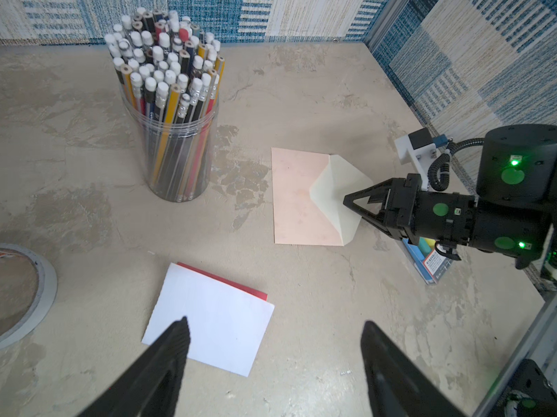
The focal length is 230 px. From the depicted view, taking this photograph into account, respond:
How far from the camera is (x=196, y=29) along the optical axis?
17.8 cm

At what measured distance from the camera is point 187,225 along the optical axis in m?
0.31

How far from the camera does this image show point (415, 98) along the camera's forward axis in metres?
0.65

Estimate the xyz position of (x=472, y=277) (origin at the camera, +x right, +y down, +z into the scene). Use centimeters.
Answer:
(36.4, 12.1, 45.2)

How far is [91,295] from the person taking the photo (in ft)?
0.82

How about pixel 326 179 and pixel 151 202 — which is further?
pixel 326 179

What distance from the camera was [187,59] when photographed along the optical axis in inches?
6.54

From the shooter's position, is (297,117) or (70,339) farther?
(297,117)

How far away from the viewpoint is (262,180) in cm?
37.5

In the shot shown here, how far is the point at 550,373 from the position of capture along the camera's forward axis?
1.405ft

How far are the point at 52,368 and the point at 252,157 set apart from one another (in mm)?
324

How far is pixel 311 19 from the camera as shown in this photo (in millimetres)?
548

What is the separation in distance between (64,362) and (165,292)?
105 mm

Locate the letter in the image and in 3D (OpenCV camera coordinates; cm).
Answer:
(212,317), at (-7.4, 11.4, 26.4)

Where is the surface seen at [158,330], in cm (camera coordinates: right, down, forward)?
(-13.0, 12.3, 25.4)

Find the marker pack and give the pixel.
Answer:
(432, 260)

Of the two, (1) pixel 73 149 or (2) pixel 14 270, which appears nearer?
(2) pixel 14 270

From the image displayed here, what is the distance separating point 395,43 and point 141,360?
2.731 feet

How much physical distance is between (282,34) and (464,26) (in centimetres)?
40.4
